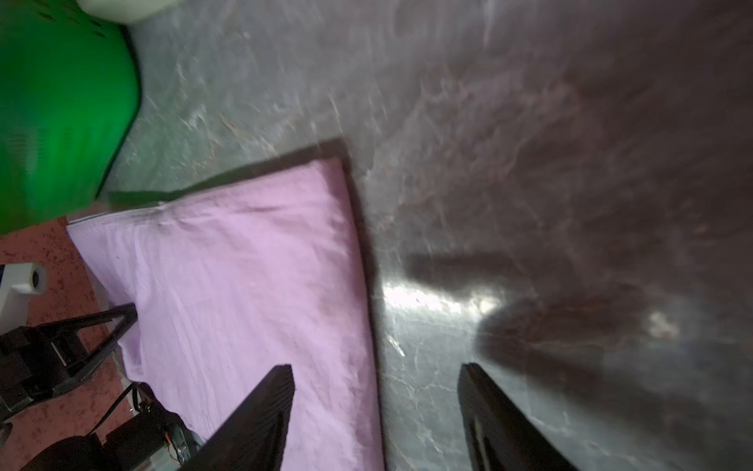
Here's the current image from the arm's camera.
You point straight at the green basket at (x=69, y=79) after moving 20 centimeters left and 9 centimeters up.
The remaining forward travel before the fingers are even with the cloth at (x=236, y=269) is 8 centimeters.
The fingertips would draw even with the green basket after a forward move of 13 centimeters.
The left/right gap between the gripper fingers and the cloth measures 9 centimeters left.
